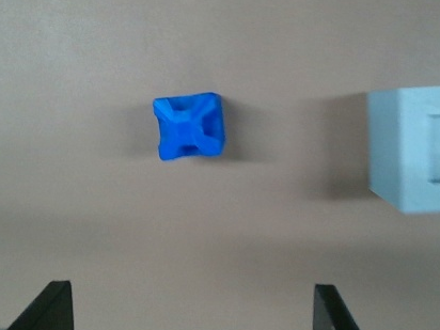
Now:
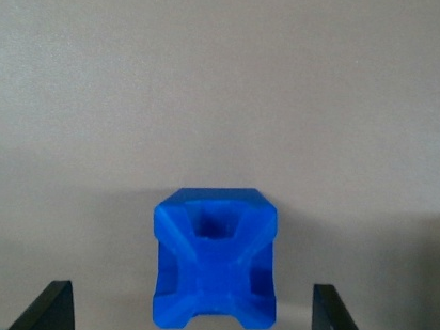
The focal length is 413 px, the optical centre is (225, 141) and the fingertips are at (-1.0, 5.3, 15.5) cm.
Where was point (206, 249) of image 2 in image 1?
[179, 115]
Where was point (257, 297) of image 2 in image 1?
[208, 137]
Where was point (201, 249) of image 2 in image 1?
[176, 116]
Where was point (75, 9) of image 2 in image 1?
out of view
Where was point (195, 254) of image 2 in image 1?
[174, 118]
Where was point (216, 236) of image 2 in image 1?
[183, 109]
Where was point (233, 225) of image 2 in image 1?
[193, 104]
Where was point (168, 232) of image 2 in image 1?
[160, 111]
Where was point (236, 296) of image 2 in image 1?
[197, 137]
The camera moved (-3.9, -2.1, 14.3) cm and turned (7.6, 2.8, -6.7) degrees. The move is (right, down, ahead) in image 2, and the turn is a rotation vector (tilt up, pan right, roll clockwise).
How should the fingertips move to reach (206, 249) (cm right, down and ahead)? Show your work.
Match in image 1: (179, 115)
Lens distortion: small
Corrected for the turn = (179, 115) rotated by (-7.6, -2.8, 6.7) degrees = (159, 163)
Shift in y = 163 - 249 = -86 px
Pixels from centre = 163 - 141 = 22 px
Depth = (focal length * move down - pixels from centre * move ahead) / shift = (413 * (-2.1) - 22 * 14.3) / (-86) = (-867.3 - 314.6) / (-86) = -1181.9 / (-86) = 13.7 cm
Right of the camera = (x - centre x) * depth / focal length = (206 - 225) * 13.7 / 413 = -0.6 cm
Down from the camera = (y - centre y) * depth / focal length = (249 - 141) * 13.7 / 413 = 3.6 cm
Offset = (right, down, depth) - fingertips = (-0.6, 3.6, 13.7) - (-1.0, 5.3, 15.5) = (0.4, -1.7, -1.8) cm
Would the fingertips close on that exact spot? no
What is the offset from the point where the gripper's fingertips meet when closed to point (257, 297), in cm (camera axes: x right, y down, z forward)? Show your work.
Match in image 1: (208, 137)
Lens distortion: small
Corrected for the turn = (208, 137) rotated by (-7.6, -2.8, 6.7) degrees = (185, 189)
Shift in y = 189 - 297 = -108 px
Pixels from centre = 189 - 141 = 48 px
Depth = (focal length * move down - pixels from centre * move ahead) / shift = (413 * (-2.1) - 48 * 14.3) / (-108) = (-867.3 - 686.4) / (-108) = -1553.7 / (-108) = 14.4 cm
Right of the camera = (x - centre x) * depth / focal length = (257 - 225) * 14.4 / 413 = 1.1 cm
Down from the camera = (y - centre y) * depth / focal length = (297 - 141) * 14.4 / 413 = 5.4 cm
Offset = (right, down, depth) - fingertips = (1.1, 5.4, 14.4) - (-1.0, 5.3, 15.5) = (2.1, 0.1, -1.1) cm
Would the fingertips close on that exact spot? maybe
